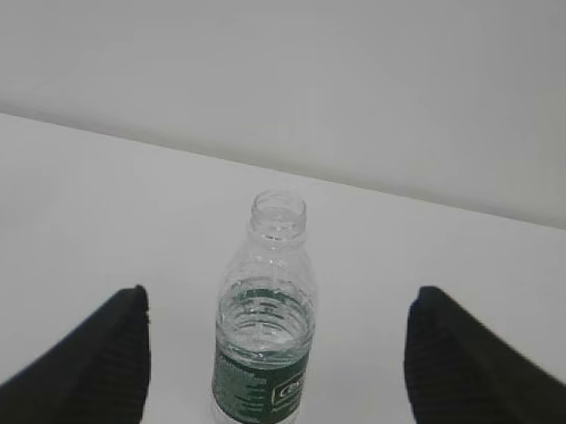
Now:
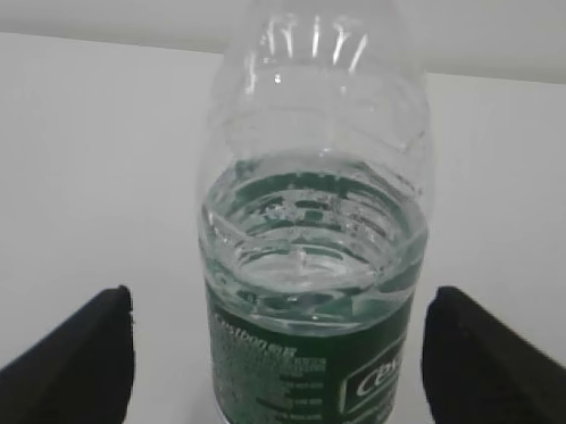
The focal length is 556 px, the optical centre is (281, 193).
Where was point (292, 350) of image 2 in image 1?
[253, 374]
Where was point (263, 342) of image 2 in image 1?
[240, 370]
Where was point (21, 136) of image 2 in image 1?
[85, 214]
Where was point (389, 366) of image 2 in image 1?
[295, 384]
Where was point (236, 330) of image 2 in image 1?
[229, 363]
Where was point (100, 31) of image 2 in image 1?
[133, 124]
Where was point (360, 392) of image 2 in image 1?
[281, 395]
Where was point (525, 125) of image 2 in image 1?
[418, 232]
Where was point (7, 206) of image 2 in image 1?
[82, 267]
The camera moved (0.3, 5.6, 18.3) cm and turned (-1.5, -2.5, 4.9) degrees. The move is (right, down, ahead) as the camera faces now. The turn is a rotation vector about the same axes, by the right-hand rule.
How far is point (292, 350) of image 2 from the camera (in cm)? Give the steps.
Same point in image 1: (253, 374)
Lens distortion: small
With the camera's turn undone = (253, 374) rotated by (1.5, 2.5, -4.9) degrees = (292, 359)
Parallax in y = 359 − 350 = 9 px, too small to triangulate
Depth by eye ≈ 13.4 cm
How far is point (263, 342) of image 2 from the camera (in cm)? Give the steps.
Same point in image 1: (240, 370)
Lens distortion: small
With the camera's turn undone = (240, 370) rotated by (1.5, 2.5, -4.9) degrees = (279, 356)
Parallax in x = 279 − 263 = 16 px
Pixels from centre = 279 − 281 = -2 px
Depth = (focal length × move right − pixels from centre × move ahead) ÷ parallax = (556 × 0.3 − (-2) × 18.3) ÷ 16 = (166.8 − (-36.6)) ÷ 16 = 203.4 ÷ 16 = 12.7 cm
